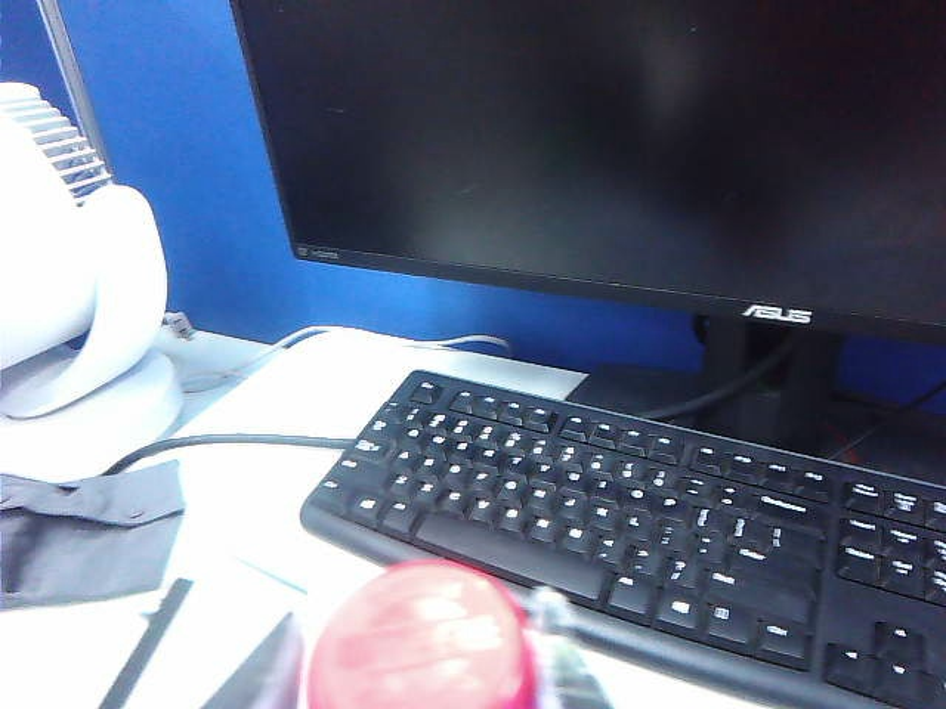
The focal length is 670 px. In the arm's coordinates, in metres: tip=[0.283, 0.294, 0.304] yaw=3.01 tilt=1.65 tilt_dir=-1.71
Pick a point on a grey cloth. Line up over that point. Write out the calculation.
Grey cloth: pixel (82, 523)
Where the gripper would land: (418, 613)
Gap right in the image ≈ -0.259 m
Gap up in the image ≈ 0.249 m
Image right, in the arm's axes = (cos(yaw), sin(yaw)) = (cos(3.01), sin(3.01)) = (-0.991, 0.131)
Image up, in the arm's axes = (-sin(yaw), cos(yaw)) = (-0.131, -0.991)
Move = gap right · image right + gap up · image up = -0.259 · (-0.991, 0.131) + 0.249 · (-0.131, -0.991) = (0.224, -0.281) m
Goal = tip + move = (0.283, 0.294) + (0.224, -0.281) = (0.507, 0.013) m
Length of the move = √(0.224² + (-0.281)²) = 0.359 m
Already lined up (within 0.02 m)? 0.359 ≥ 0.02, so no
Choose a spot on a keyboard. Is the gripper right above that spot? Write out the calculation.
Keyboard: pixel (636, 504)
Where the gripper would land: (418, 613)
Gap right in the image ≈ 0.077 m
Gap up in the image ≈ 0.234 m
Image right, in the arm's axes = (cos(yaw), sin(yaw)) = (cos(3.01), sin(3.01)) = (-0.991, 0.131)
Image up, in the arm's axes = (-sin(yaw), cos(yaw)) = (-0.131, -0.991)
Move = gap right · image right + gap up · image up = 0.077 · (-0.991, 0.131) + 0.234 · (-0.131, -0.991) = (-0.107, -0.222) m
Goal = tip + move = (0.283, 0.294) + (-0.107, -0.222) = (0.176, 0.072) m
Length of the move = √((-0.107)² + (-0.222)²) = 0.246 m
Lined up (within 0.02 m)? 0.246 ≥ 0.02, so no
